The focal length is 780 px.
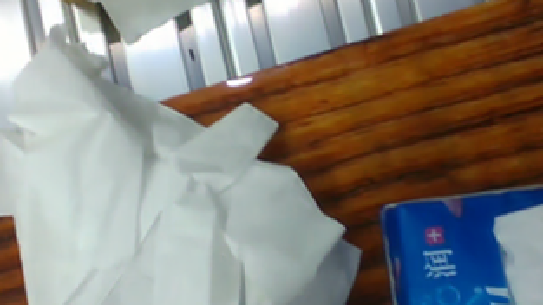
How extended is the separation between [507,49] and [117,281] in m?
0.24

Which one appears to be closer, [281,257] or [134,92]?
[281,257]

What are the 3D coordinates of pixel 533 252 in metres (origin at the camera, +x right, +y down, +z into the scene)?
(0.112, 0.043, 0.341)

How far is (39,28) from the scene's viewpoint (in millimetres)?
421

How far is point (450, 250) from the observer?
0.36 m

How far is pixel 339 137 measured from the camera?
1.355 ft

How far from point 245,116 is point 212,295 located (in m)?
0.09

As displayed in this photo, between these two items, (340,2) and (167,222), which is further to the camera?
(340,2)

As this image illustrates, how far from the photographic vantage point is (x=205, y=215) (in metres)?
0.38

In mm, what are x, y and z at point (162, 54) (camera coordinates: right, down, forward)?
(-59, -53, 420)

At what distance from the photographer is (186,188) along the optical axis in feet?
1.25

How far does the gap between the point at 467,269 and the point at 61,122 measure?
0.20 m

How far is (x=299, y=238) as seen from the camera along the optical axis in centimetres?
37.4

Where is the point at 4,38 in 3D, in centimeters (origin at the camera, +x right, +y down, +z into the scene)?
(-14.5, -6.1, 42.1)

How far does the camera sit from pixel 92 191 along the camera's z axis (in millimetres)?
387

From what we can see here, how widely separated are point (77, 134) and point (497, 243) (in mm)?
205

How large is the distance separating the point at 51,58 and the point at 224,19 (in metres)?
0.10

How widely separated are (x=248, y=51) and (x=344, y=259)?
0.12 meters

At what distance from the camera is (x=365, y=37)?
42.1cm

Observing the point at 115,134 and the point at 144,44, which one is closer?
the point at 115,134

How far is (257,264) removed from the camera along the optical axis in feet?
1.22
